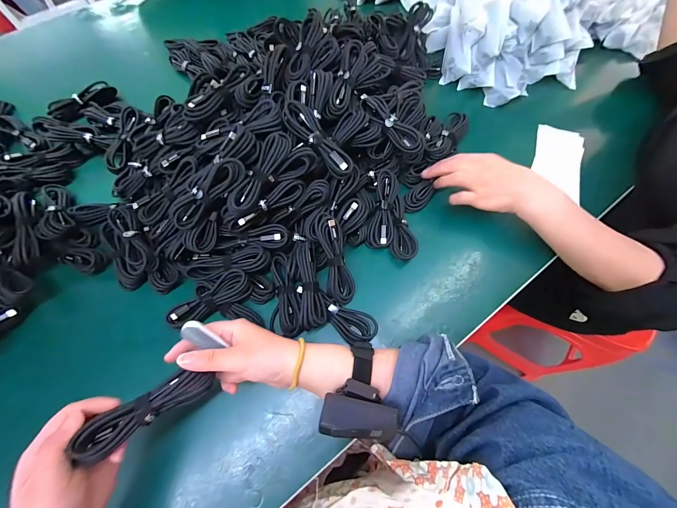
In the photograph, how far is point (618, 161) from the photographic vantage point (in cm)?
59.9

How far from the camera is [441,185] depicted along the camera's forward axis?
413 mm

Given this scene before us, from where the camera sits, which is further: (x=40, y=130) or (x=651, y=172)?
(x=40, y=130)

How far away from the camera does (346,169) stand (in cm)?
36.6

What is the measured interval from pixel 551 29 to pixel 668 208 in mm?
362

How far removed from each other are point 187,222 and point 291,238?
0.13 m

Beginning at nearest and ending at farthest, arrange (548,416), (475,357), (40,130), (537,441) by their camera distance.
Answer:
1. (537,441)
2. (548,416)
3. (475,357)
4. (40,130)

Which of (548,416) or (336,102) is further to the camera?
(336,102)

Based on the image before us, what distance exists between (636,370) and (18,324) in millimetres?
1802

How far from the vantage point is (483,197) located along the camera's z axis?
0.39 metres

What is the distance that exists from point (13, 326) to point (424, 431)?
516mm

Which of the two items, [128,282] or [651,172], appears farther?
[651,172]

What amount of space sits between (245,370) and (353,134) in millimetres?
321

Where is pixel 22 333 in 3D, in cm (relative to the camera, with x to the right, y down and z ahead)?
(-41.4, 10.4, 37.8)

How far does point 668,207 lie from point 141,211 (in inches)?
28.51

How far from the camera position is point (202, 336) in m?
0.28

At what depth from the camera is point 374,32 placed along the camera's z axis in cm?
52.0

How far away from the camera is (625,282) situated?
1.176ft

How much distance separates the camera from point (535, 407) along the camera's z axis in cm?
26.3

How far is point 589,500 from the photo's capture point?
180 mm

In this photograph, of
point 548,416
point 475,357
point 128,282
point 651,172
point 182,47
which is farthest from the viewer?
point 182,47

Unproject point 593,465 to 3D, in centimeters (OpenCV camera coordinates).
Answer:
(17.5, 14.5, 19.8)

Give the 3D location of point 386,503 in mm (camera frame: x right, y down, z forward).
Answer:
(39, 204, 236)
